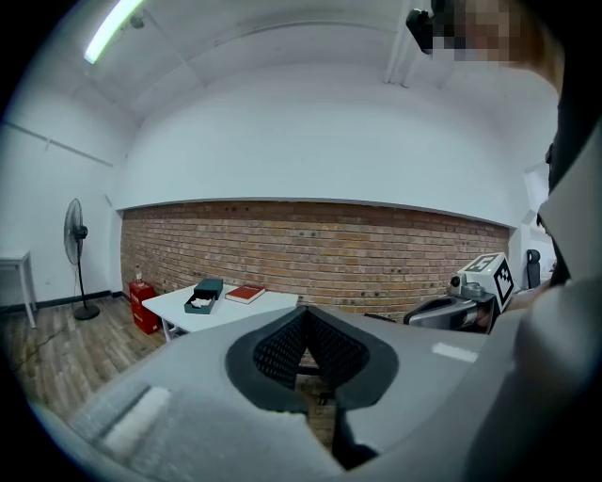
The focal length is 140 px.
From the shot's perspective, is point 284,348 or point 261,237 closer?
point 284,348

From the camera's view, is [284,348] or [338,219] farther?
[338,219]

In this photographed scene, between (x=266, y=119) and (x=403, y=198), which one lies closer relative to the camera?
(x=403, y=198)

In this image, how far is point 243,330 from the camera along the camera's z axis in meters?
0.063

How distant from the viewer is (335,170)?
85.6 centimetres

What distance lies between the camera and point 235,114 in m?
0.969

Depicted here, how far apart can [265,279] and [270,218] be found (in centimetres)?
45.6

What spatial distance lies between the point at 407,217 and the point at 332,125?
882 mm

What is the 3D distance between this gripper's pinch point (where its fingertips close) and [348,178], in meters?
0.907

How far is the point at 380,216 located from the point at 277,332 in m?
1.089

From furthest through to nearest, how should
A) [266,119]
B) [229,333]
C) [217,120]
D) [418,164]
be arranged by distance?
[217,120], [266,119], [418,164], [229,333]

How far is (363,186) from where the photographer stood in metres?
0.837

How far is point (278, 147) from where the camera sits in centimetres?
90.3

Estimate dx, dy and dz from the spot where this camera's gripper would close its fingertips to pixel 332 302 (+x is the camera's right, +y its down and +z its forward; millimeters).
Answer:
(212, 409, 856)

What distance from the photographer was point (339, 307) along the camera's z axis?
95.9 centimetres

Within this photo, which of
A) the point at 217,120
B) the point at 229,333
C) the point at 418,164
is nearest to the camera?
the point at 229,333

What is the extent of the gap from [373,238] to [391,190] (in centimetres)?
35.2

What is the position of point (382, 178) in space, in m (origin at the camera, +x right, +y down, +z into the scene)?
(0.527, -0.398, 0.820)

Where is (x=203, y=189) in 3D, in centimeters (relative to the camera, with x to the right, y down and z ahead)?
(-78.9, -39.5, 97.4)

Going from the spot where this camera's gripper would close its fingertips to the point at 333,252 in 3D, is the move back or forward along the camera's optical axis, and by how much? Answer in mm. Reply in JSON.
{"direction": "forward", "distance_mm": 875}

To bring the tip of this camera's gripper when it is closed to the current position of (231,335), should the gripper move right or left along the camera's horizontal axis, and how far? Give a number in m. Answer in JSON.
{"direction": "left", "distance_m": 0.043}

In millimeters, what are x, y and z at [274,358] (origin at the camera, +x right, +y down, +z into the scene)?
(-15, 62, 61)

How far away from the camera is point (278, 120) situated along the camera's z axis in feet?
2.973

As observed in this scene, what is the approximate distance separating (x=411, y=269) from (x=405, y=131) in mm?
1064

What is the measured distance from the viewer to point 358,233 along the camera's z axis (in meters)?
0.971

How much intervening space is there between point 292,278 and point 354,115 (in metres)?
1.309

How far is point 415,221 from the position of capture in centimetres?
92.1
